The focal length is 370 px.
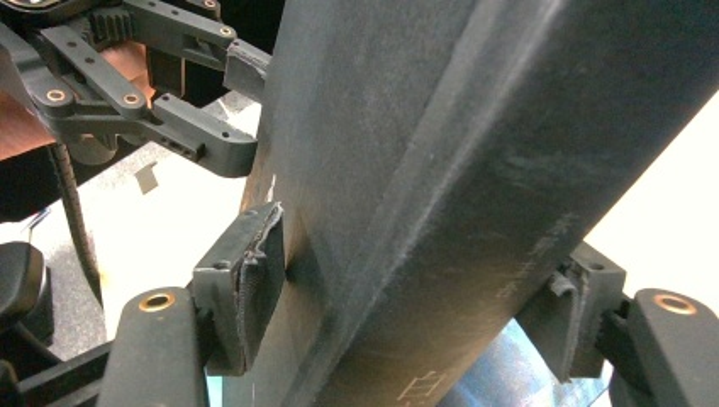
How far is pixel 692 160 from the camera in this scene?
0.850ft

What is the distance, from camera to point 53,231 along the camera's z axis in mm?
1530

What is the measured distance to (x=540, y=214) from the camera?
2.01 inches

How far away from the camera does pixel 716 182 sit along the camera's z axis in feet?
0.808

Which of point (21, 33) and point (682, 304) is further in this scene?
point (21, 33)

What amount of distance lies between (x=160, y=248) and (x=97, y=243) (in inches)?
3.39

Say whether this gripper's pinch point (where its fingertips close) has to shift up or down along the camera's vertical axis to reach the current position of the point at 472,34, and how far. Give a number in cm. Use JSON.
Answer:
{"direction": "up", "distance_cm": 2.7}

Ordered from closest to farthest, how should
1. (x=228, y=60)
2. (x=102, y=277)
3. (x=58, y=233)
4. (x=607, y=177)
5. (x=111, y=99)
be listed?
1. (x=607, y=177)
2. (x=111, y=99)
3. (x=228, y=60)
4. (x=102, y=277)
5. (x=58, y=233)

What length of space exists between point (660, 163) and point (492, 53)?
303 millimetres

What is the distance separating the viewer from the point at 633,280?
8.85 inches

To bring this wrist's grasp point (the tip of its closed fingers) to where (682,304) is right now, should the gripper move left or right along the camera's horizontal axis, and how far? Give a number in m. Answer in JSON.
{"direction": "right", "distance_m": 0.045}

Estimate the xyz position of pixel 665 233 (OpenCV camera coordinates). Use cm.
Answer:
(19.8, 1.9, 23.6)

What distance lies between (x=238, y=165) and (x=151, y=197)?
30.8 cm

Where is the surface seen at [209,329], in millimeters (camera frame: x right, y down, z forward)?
(-27, 23, 66)

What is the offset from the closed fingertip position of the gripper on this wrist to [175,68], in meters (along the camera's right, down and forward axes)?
(-0.107, -0.079, 0.083)

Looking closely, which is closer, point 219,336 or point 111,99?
point 219,336

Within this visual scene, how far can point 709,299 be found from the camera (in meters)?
0.209

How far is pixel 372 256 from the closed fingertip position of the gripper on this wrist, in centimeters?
5.3

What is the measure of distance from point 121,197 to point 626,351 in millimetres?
475

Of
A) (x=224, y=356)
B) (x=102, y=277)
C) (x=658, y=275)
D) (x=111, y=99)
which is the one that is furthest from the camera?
(x=102, y=277)

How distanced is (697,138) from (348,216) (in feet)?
1.062

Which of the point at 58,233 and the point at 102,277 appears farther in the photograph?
the point at 58,233

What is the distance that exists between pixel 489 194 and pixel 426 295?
20mm

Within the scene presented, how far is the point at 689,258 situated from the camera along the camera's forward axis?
0.224 meters

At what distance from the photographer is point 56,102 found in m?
0.126

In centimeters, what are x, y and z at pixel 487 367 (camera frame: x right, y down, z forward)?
(6.7, 8.5, 19.1)

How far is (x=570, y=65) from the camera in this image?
1.54 inches
